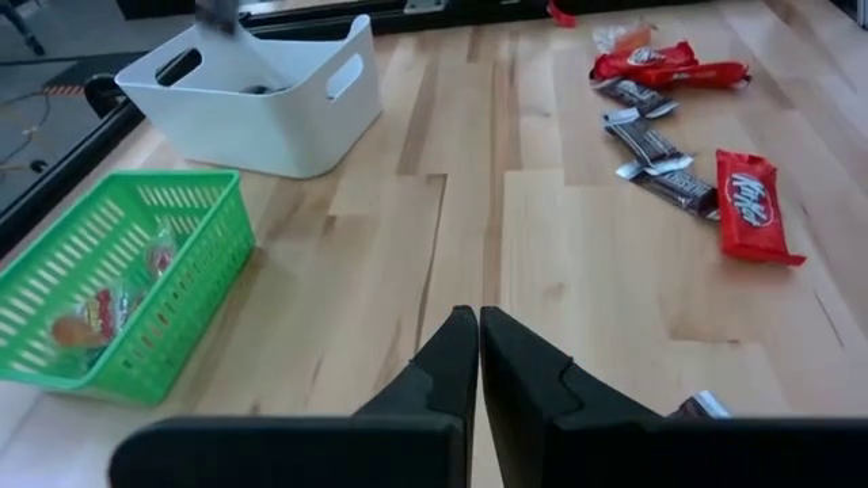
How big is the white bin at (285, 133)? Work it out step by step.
Actual span ≈ 20.0 cm
Opposite edges: (140, 109), (379, 93)
Apparent span = √((379 − 140)² + (109 − 93)²) = 240 px
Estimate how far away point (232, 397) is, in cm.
24.0
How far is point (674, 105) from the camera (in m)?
0.342
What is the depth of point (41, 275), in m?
0.266
